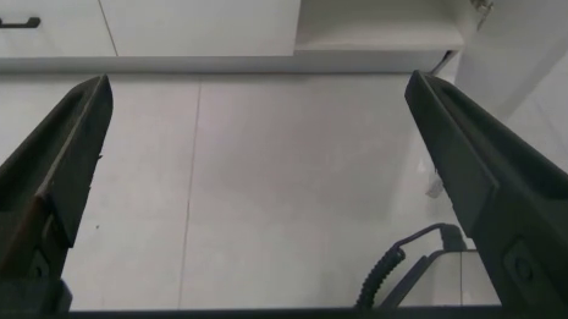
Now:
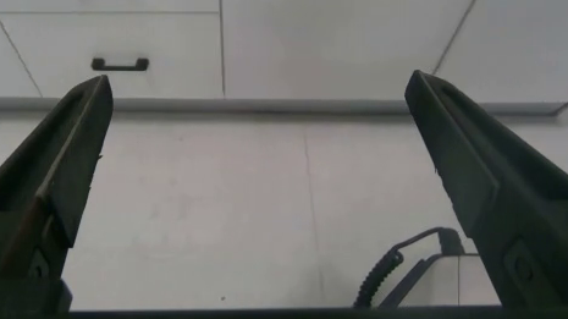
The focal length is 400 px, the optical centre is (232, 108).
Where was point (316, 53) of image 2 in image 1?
[186, 10]
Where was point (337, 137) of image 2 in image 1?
[231, 96]
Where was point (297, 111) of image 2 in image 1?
[198, 74]
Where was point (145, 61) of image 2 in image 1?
[37, 20]
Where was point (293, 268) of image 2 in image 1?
[164, 205]
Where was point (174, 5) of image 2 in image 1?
out of view
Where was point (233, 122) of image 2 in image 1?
[137, 83]
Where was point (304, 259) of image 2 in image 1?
[176, 198]
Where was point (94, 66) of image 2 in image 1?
out of view
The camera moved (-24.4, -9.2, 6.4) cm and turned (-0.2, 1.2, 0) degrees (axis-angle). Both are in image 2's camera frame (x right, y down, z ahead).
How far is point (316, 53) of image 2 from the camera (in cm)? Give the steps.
Same point in image 1: (186, 10)
Lens distortion: small
Corrected for the turn = (186, 10) rotated by (0.2, -1.2, 0) degrees = (177, 8)
Parallax in x = 177 − 316 = -139 px
Pixels from centre = 177 − 232 = -55 px
Depth = (focal length × move right − pixels from centre × move ahead) ÷ parallax = (400 × (-24.4) − (-55) × 6.4) ÷ (-139) = (-9760 − (-352)) ÷ (-139) = -9408 ÷ (-139) = 67.7 cm
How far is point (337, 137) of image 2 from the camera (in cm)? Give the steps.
Same point in image 1: (231, 96)
Lens distortion: small
Corrected for the turn = (231, 96) rotated by (0.2, -1.2, 0) degrees = (223, 95)
Parallax in x = 223 − 337 = -114 px
Pixels from centre = 223 − 232 = -9 px
Depth = (focal length × move right − pixels from centre × move ahead) ÷ parallax = (400 × (-24.4) − (-9) × 6.4) ÷ (-114) = (-9760 − (-57.6)) ÷ (-114) = -9702.4 ÷ (-114) = 85.1 cm
